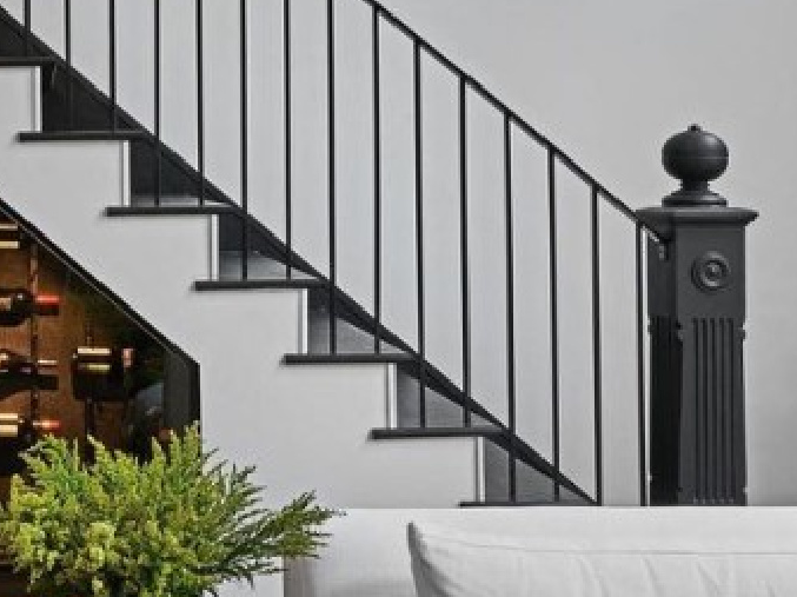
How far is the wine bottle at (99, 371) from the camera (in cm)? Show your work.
Opposite edges: (70, 372), (134, 372)
Actual size ≈ 16.3 cm
Apparent size = 134 - 70 = 64 px
Focal length ≈ 1540 px
Depth = focal length * actual size / apparent size = 1540 * 16.3 / 64 = 392.2 cm
